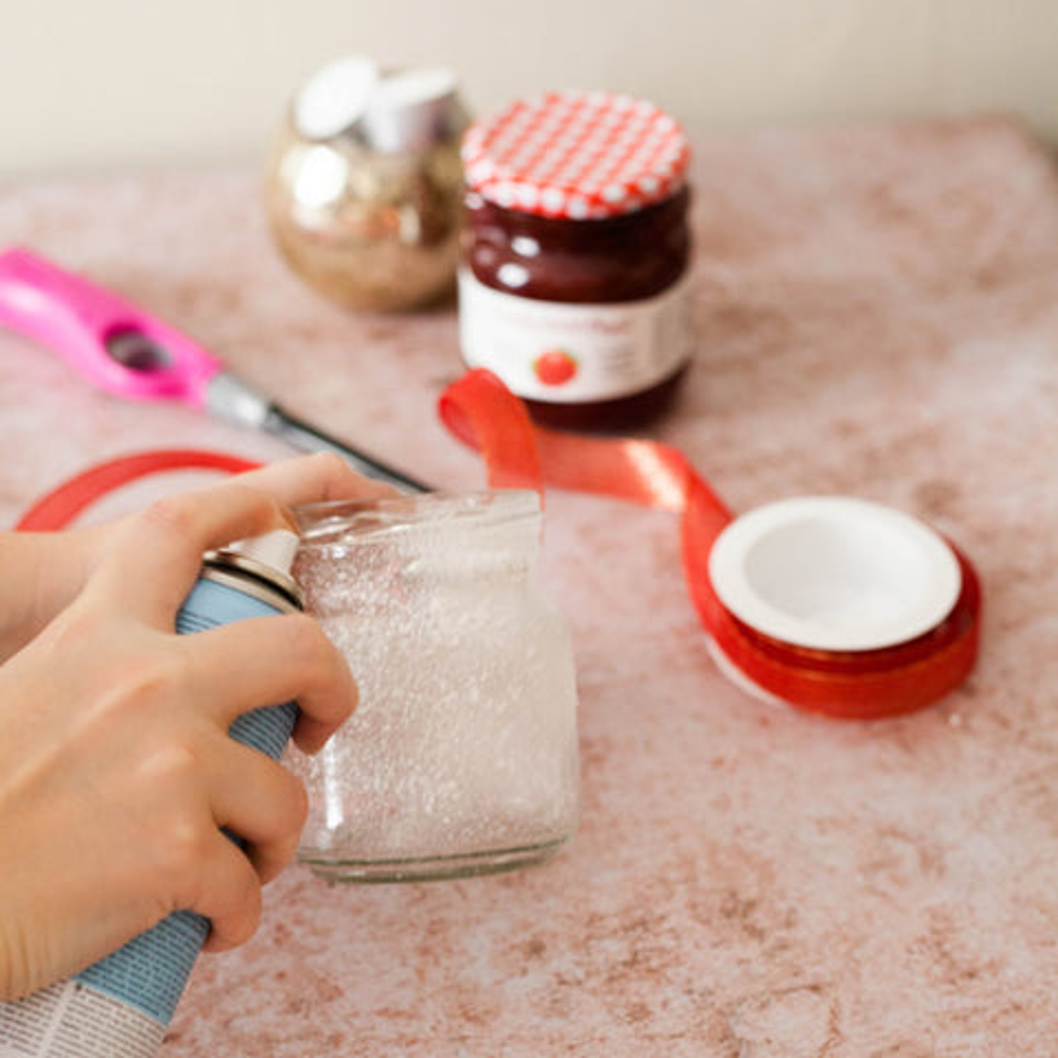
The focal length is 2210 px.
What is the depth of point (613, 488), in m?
0.697
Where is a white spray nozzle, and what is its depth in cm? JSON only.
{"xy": [270, 549], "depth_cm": 54.5}
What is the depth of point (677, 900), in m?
0.575
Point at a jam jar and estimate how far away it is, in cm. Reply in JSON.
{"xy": [578, 256], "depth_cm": 67.1}
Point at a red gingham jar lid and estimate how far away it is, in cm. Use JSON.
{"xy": [576, 155], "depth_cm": 68.3}
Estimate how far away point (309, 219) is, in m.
0.747
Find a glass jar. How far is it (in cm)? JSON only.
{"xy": [437, 688], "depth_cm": 57.0}
